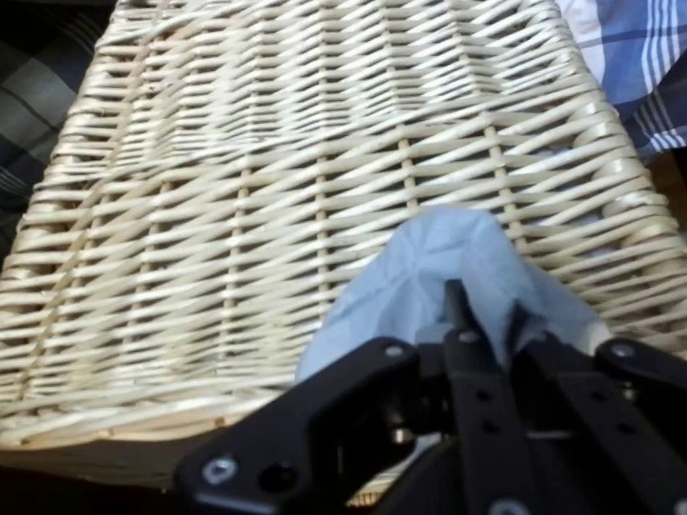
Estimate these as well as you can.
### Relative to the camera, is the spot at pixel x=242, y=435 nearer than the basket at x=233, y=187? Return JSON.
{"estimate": true}

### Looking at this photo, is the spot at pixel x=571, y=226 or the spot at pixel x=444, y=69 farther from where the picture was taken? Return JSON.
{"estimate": "spot at pixel x=444, y=69"}

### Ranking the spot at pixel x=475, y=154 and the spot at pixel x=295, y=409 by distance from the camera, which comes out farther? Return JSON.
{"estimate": "spot at pixel x=475, y=154"}

